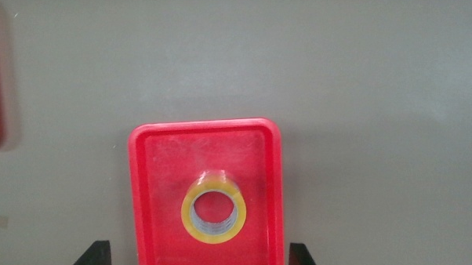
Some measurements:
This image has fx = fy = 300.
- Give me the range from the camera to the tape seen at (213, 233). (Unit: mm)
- 528 mm
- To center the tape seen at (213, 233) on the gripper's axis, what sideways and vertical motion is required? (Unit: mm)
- left by 2 mm, down by 144 mm
